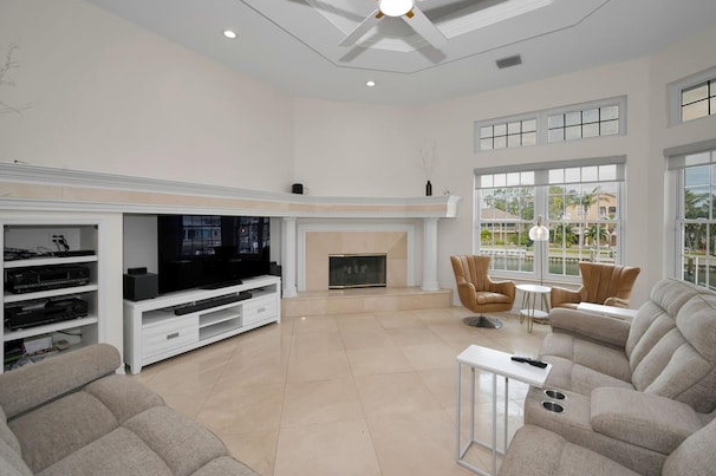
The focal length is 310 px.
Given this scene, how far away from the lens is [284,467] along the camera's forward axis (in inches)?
69.5

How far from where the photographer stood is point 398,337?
3.77 m

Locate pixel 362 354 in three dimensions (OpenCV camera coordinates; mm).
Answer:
(46, 1215, 3274)

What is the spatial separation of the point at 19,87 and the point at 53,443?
9.16 ft

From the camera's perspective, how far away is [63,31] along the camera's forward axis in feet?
9.13

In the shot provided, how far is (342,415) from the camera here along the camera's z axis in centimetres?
223

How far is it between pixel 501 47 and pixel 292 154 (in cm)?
319

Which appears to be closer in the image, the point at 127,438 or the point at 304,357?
the point at 127,438

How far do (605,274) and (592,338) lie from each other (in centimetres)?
172

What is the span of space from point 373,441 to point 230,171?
3543 mm

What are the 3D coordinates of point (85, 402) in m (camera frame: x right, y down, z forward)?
(-1.35, 0.82, 1.60)

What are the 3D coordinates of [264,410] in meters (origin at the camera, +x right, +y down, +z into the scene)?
(-0.68, 1.25, 2.31)

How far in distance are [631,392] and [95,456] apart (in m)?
2.30

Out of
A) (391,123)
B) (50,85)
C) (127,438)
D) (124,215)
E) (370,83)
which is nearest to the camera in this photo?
(127,438)

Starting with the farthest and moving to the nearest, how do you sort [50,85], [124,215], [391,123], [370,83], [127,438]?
1. [391,123]
2. [370,83]
3. [124,215]
4. [50,85]
5. [127,438]

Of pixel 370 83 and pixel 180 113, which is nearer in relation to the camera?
pixel 180 113

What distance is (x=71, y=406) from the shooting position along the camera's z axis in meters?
1.56

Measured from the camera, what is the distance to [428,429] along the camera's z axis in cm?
207

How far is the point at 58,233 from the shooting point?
2.89 m

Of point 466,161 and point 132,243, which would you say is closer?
point 132,243

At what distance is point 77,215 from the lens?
102 inches

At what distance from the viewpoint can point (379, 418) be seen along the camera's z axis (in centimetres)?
219

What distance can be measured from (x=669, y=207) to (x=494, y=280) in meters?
2.24
